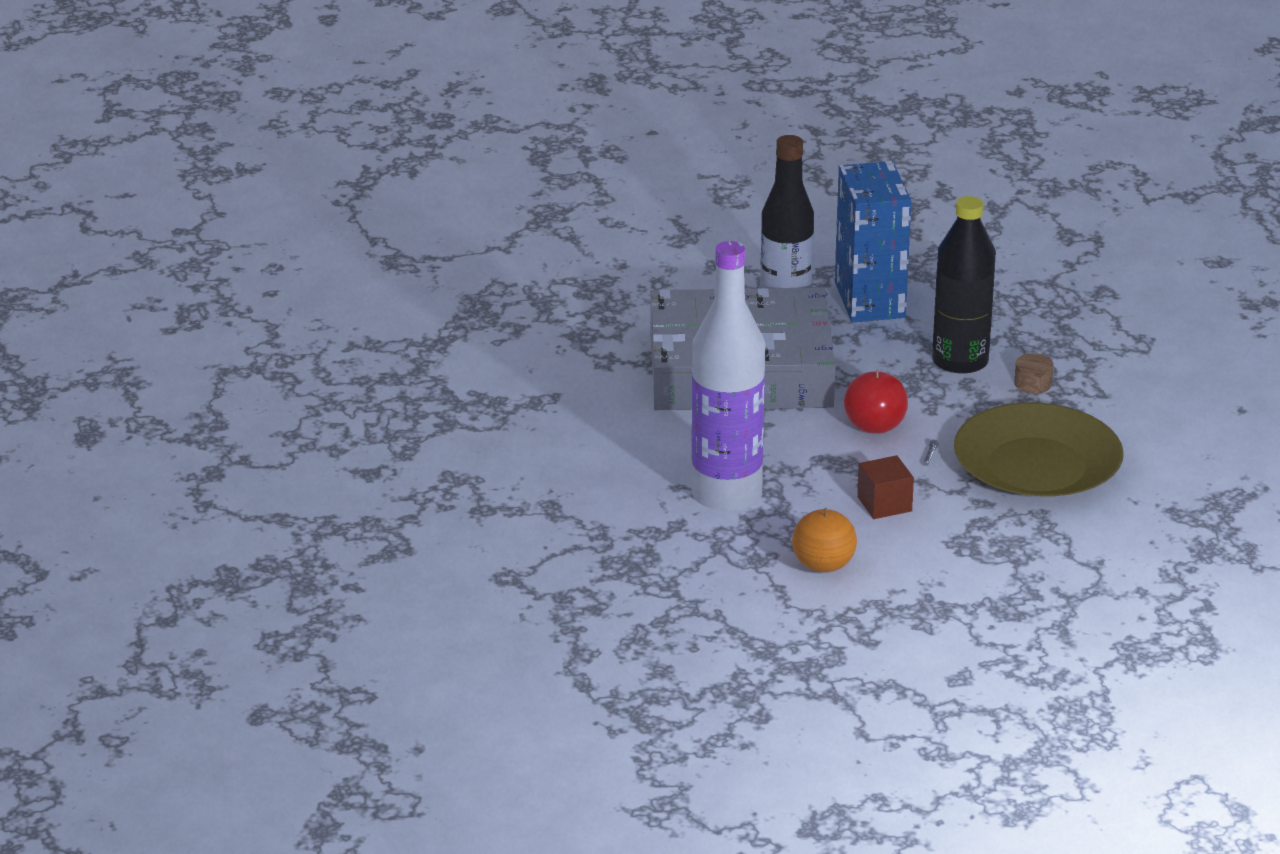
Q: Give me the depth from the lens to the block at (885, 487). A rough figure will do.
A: Roughly 3.5 meters
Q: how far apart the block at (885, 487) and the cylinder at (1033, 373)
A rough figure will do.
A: Roughly 0.3 meters
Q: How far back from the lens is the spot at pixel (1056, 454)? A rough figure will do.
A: Roughly 3.6 meters
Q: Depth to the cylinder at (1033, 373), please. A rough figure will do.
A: Roughly 3.7 meters
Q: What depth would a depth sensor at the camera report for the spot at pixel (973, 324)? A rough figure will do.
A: Roughly 3.7 meters
